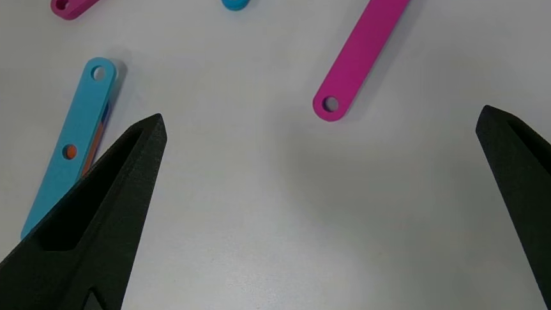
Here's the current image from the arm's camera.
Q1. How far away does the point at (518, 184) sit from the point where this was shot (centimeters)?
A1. 9.9 centimeters from the camera.

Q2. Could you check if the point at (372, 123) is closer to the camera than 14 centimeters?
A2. No

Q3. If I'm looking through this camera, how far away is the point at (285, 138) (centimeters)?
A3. I'd estimate 24.4 centimeters.

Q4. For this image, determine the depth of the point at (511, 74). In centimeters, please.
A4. Roughly 23.0 centimeters.

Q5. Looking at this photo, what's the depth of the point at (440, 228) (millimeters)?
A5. 225 millimeters.

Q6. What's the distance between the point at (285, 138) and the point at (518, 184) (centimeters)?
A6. 15.5 centimeters or so.

